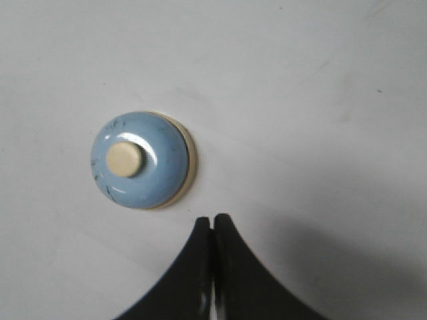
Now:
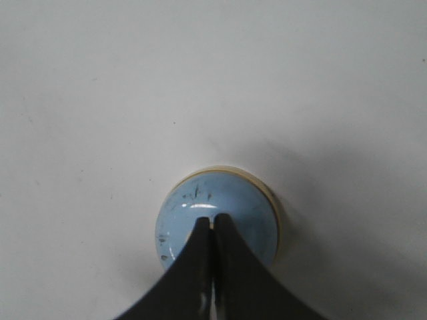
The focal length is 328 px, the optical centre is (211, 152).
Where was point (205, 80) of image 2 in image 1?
[124, 47]
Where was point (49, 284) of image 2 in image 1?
[19, 230]
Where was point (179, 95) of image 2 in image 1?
[105, 62]
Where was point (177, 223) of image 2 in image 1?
[103, 148]
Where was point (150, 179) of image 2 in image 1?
[90, 132]
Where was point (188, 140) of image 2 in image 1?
[117, 96]
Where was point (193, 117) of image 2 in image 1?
[119, 78]
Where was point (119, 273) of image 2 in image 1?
[74, 212]
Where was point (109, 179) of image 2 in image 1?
[58, 137]
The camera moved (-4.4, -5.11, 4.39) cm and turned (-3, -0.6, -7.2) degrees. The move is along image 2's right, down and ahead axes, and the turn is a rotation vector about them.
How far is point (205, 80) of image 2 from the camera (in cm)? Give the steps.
Same point in image 1: (124, 47)
Lens distortion: small
With the camera's turn undone = (124, 47) rotated by (3, 0.6, 7.2) degrees = (141, 18)
Shift in x = 141 - 205 = -64 px
Pixels from centre = 141 - 211 = -70 px
Depth = (focal length × move right - pixels from centre × move ahead) / shift = (328 × (-4.4) - (-70) × 4.39) / (-64) = (-1443.2 - (-307.3)) / (-64) = -1135.9 / (-64) = 17.7 cm
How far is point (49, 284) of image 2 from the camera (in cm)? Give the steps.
Same point in image 1: (19, 230)
Lens distortion: small
With the camera's turn undone = (19, 230) rotated by (3, 0.6, 7.2) degrees = (18, 188)
Shift in y = 188 - 284 = -96 px
Pixels from centre = 188 - 152 = 36 px
Depth = (focal length × move down - pixels from centre × move ahead) / shift = (328 × (-5.11) - 36 × 4.39) / (-96) = (-1676.08 - 158.04) / (-96) = -1834.12 / (-96) = 19.1 cm
